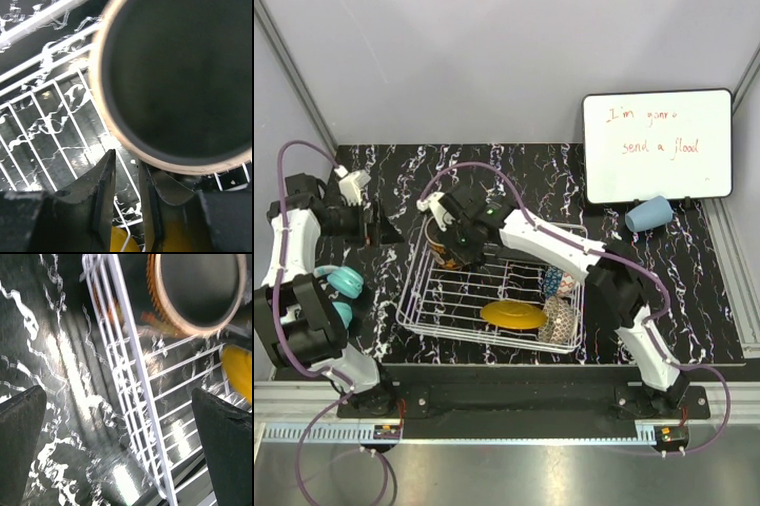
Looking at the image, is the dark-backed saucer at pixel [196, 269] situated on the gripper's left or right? right
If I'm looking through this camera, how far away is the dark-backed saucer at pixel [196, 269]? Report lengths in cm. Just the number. 20.0
